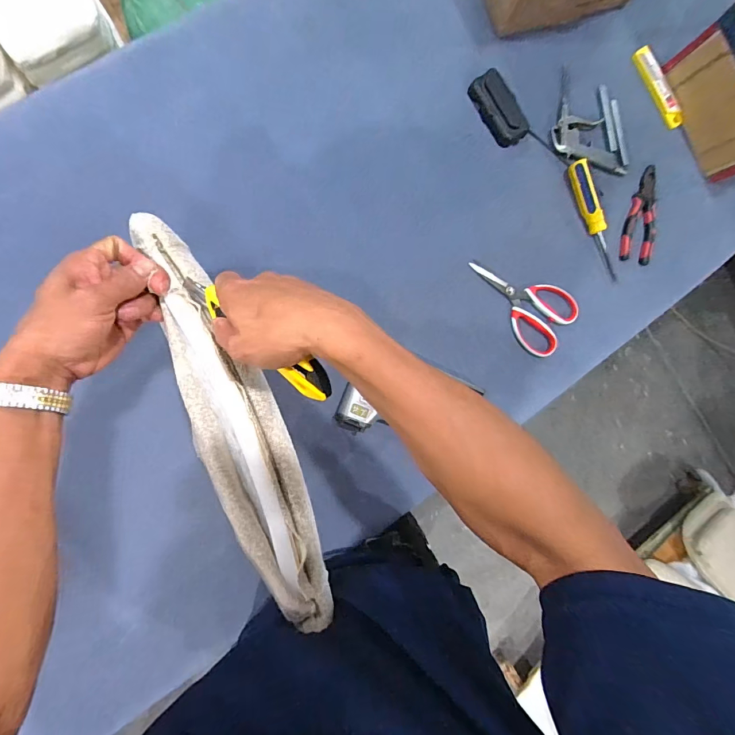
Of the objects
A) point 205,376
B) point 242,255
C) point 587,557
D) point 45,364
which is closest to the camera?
point 587,557

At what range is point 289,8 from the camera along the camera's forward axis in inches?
22.62

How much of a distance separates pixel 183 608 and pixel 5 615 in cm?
35.8

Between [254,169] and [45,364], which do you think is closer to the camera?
[45,364]

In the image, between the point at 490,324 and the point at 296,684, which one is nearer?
the point at 296,684

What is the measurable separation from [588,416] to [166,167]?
1488 mm

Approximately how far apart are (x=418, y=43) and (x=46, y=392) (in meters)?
0.675

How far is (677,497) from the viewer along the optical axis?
4.639 feet

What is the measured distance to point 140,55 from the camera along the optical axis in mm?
522

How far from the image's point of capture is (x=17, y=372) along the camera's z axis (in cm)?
27.7

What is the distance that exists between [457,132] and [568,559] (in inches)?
23.62

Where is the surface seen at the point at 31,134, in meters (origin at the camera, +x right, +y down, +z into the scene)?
(-0.438, -0.303, 0.506)

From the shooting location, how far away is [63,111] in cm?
51.0

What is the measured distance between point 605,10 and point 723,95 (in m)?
0.230

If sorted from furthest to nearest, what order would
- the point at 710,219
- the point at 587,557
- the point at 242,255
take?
the point at 710,219, the point at 242,255, the point at 587,557

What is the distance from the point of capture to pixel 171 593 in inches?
21.55

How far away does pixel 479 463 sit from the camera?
24.6 centimetres

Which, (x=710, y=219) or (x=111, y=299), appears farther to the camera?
(x=710, y=219)

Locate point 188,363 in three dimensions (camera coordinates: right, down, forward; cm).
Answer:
(-16.5, -0.3, 35.8)

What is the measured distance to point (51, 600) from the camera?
27.3 centimetres

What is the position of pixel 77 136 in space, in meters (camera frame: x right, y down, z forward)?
(-0.384, -0.305, 0.514)

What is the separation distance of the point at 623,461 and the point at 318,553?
144.8cm

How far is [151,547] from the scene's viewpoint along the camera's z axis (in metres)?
0.544
